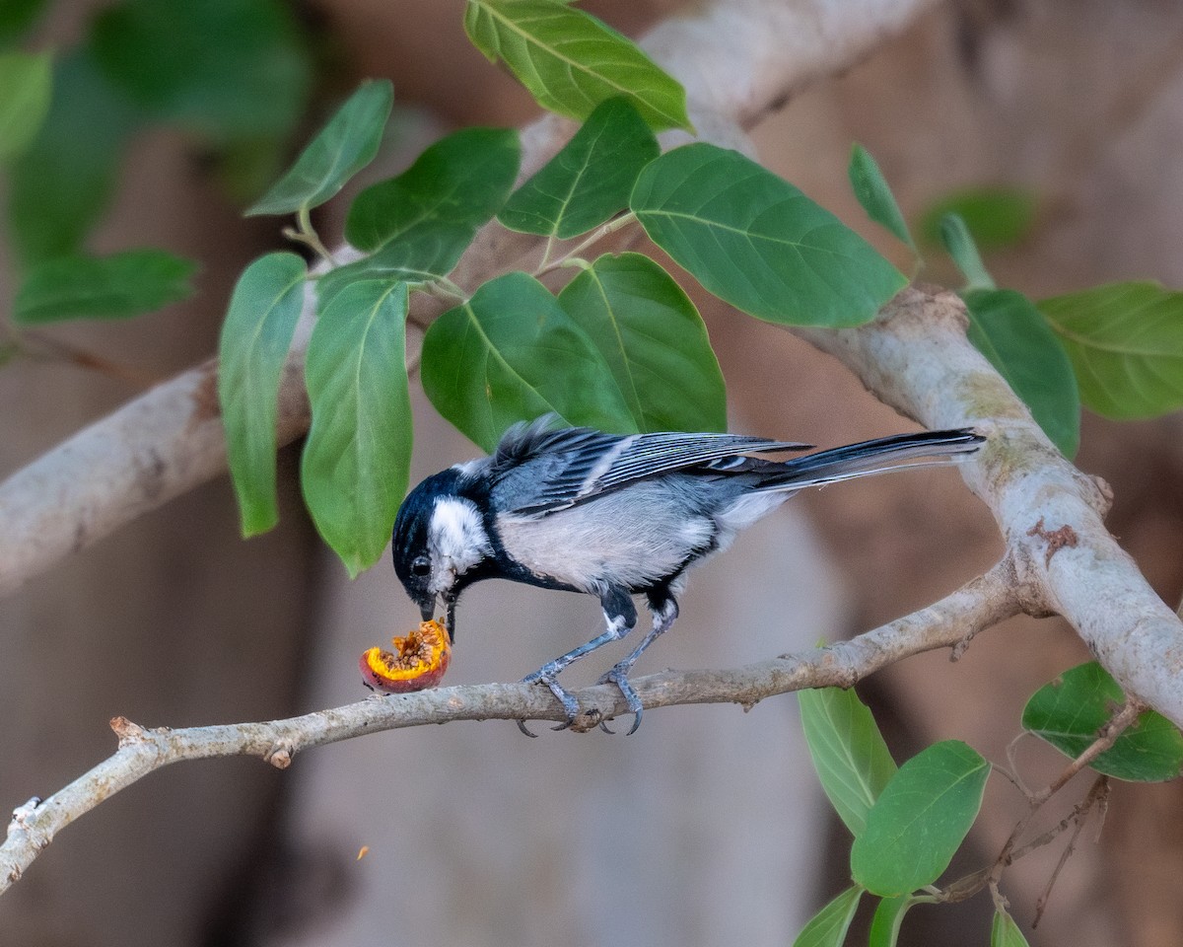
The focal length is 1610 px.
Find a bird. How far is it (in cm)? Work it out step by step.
Location: (614, 520)
Opposite edges: (396, 567), (983, 439)
Size in pixels = √((983 - 396)² + (567 - 439)²) = 601 px
True size ≈ 13.1 cm
Distance = focal length · true size / size in pixels = 1610 · 13.1 / 601 = 35.1 cm
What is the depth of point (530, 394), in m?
0.322
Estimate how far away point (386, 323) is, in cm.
31.8
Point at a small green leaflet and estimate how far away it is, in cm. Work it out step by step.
Location: (357, 419)
Opposite edges: (350, 575), (365, 279)
Size in pixels = √((365 - 350)² + (575 - 279)²) = 296 px
True size ≈ 5.9 cm
Distance = focal length · true size / size in pixels = 1610 · 5.9 / 296 = 32.1 cm
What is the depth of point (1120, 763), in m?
0.321
